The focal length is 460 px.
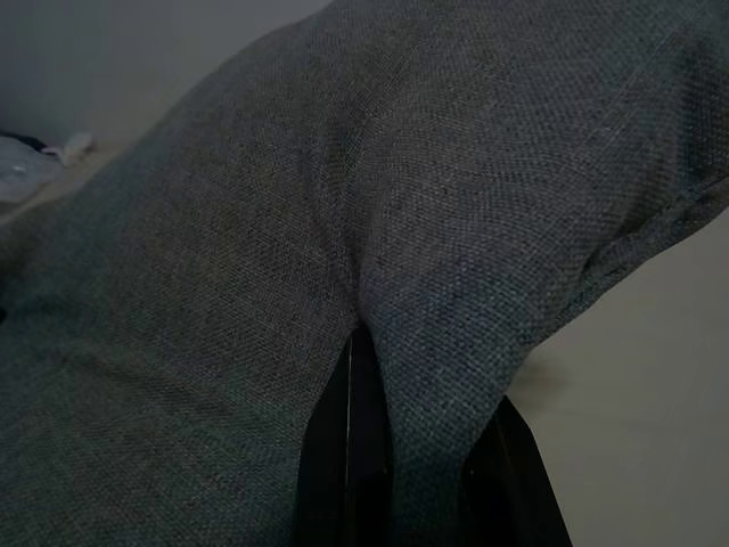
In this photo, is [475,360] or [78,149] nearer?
[475,360]

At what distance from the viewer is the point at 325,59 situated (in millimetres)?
126

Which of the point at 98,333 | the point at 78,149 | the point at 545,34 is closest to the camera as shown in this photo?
the point at 545,34

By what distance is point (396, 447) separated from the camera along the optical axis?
68 mm

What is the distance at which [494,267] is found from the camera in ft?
0.23

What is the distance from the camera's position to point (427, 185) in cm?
8.7

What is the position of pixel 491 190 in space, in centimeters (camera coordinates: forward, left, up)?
(8.0, -2.2, 1.3)

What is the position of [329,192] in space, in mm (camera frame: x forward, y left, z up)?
(114, 9, 18)

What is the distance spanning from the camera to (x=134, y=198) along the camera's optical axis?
0.468 ft

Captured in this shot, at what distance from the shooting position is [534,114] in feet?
0.28

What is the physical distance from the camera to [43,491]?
0.349 ft

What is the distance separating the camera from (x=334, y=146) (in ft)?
0.38

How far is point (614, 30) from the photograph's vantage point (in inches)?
3.49

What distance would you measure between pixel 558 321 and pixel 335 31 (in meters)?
0.10

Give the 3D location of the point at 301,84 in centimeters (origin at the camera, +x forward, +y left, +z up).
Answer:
(12.7, 1.7, 5.0)

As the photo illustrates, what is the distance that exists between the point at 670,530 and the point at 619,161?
25.9cm

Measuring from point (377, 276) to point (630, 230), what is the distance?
4.9cm

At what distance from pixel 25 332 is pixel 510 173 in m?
0.15

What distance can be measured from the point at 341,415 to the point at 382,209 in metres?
0.04

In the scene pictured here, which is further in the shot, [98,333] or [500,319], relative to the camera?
[98,333]

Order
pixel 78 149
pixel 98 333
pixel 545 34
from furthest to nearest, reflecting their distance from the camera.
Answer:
pixel 78 149 → pixel 98 333 → pixel 545 34

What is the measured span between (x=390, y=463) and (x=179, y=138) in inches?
4.70

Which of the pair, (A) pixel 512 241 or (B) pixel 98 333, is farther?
(B) pixel 98 333
